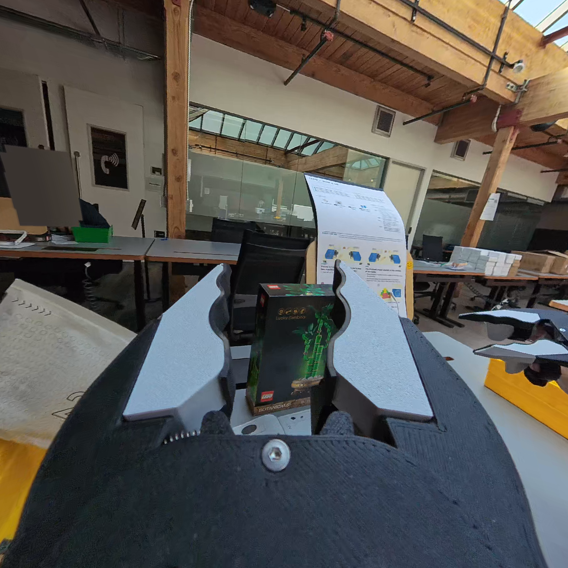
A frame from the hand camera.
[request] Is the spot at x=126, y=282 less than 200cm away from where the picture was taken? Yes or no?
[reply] No.
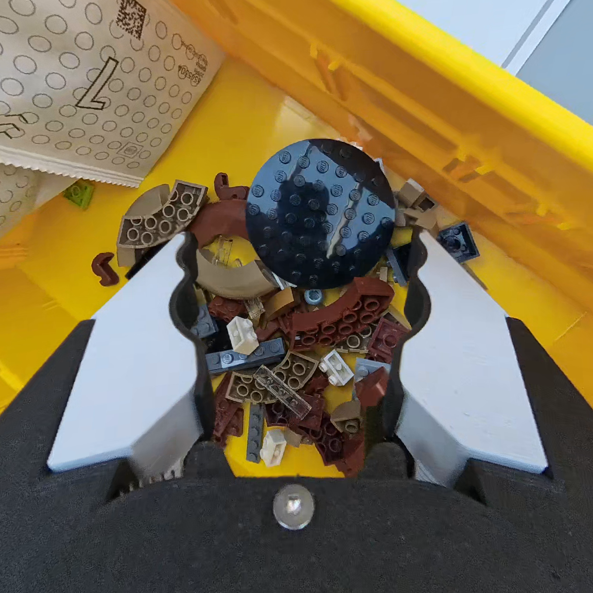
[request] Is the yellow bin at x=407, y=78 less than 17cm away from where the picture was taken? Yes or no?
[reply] Yes.
